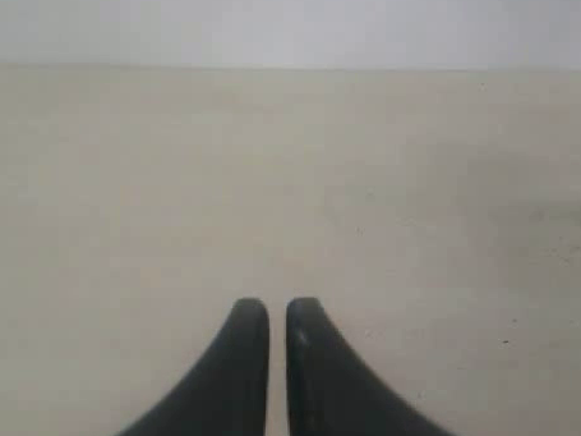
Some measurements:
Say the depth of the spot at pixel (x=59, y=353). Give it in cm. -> About 34.3 centimetres.
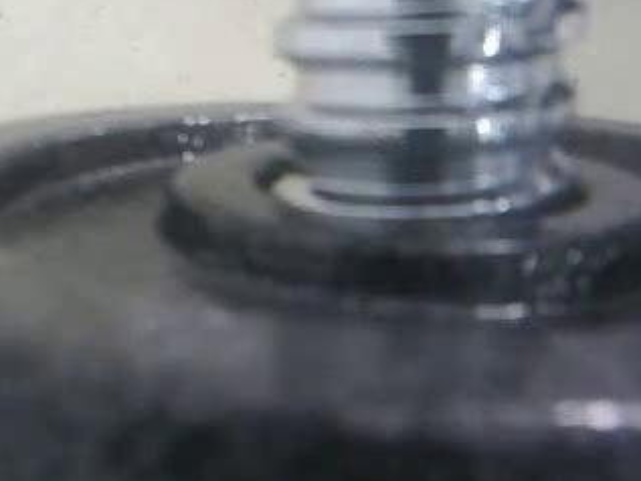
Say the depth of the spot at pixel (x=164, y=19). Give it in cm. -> About 20.0 centimetres.
